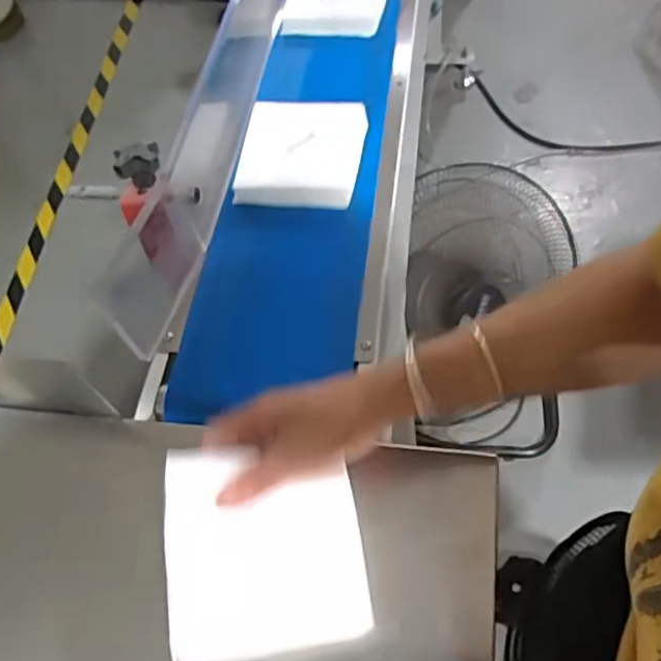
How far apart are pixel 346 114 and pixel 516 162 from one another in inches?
47.42

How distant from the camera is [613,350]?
412 mm

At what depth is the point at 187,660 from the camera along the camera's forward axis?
392mm

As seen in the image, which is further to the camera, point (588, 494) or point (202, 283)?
point (588, 494)

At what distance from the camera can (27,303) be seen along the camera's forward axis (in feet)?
5.354

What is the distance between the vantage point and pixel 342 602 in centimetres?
42.1

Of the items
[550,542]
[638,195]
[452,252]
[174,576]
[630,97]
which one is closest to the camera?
[174,576]

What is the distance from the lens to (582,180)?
1.689 metres

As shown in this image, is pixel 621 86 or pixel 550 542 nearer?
pixel 550 542

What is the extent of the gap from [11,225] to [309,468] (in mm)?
2159

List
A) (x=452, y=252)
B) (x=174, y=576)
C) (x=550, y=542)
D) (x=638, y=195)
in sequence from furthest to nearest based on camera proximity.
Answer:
(x=638, y=195) > (x=550, y=542) > (x=452, y=252) > (x=174, y=576)

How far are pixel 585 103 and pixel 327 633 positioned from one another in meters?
1.786

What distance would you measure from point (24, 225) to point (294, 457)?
2.160 m

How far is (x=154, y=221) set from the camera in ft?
1.816

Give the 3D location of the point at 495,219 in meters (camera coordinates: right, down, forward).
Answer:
(0.296, -0.200, 1.154)

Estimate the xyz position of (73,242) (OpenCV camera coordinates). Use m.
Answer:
(-0.635, -0.220, 1.614)

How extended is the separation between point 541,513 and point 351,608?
101.8cm

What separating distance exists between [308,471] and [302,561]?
57 millimetres

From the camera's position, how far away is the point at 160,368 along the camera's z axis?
22.46 inches

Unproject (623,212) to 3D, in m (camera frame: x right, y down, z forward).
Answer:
(0.751, -0.305, 1.646)

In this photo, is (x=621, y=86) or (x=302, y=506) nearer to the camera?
(x=302, y=506)

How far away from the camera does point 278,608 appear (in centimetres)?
41.3

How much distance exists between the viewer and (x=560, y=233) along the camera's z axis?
4.012 ft
